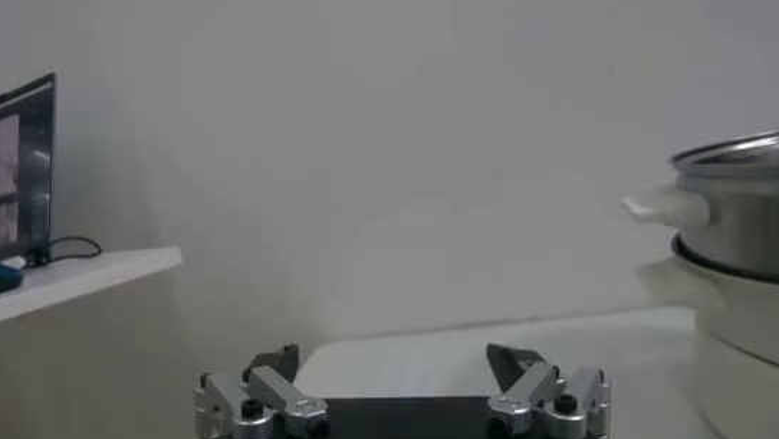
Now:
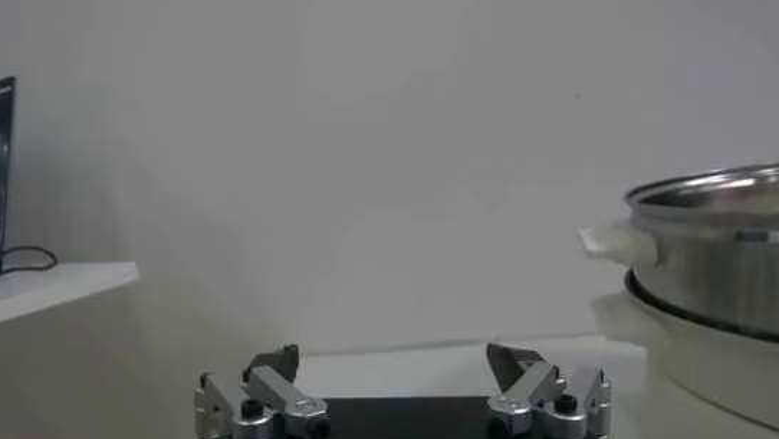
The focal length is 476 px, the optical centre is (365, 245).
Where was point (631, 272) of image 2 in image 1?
[678, 238]
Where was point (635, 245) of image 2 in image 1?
[686, 206]
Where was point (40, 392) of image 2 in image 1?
[86, 380]
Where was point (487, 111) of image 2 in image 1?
[519, 87]
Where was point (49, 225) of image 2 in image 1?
[89, 218]
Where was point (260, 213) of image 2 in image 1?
[293, 199]
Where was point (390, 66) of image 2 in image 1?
[418, 46]
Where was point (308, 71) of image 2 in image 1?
[336, 55]
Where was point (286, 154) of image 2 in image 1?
[317, 139]
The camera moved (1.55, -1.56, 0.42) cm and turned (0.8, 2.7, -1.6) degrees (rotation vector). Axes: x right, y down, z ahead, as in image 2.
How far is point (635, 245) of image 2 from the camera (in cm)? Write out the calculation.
Same point in image 1: (686, 206)
Lens distortion: small
Without the rotation = (686, 206) rotated by (-0.8, -2.7, 1.6) degrees = (655, 222)
Shift in y = 222 - 245 = -23 px
Pixels from centre = 222 - 245 = -23 px
Depth = (focal length * move down - pixels from centre * move ahead) / shift = (476 * (-1.56) - (-23) * 0.42) / (-23) = (-742.56 - (-9.66)) / (-23) = -732.9 / (-23) = 31.9 cm
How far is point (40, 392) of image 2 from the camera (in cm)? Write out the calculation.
Same point in image 1: (86, 380)
Lens distortion: small
Without the rotation = (86, 380) rotated by (-0.8, -2.7, 1.6) degrees = (50, 383)
Shift in x = 50 - 40 = 10 px
Pixels from centre = 50 - 365 = -315 px
Depth = (focal length * move right - pixels from centre * move ahead) / shift = (476 * 1.55 - (-315) * 0.42) / 10 = (737.8 - (-132.3)) / 10 = 870.1 / 10 = 87.0 cm
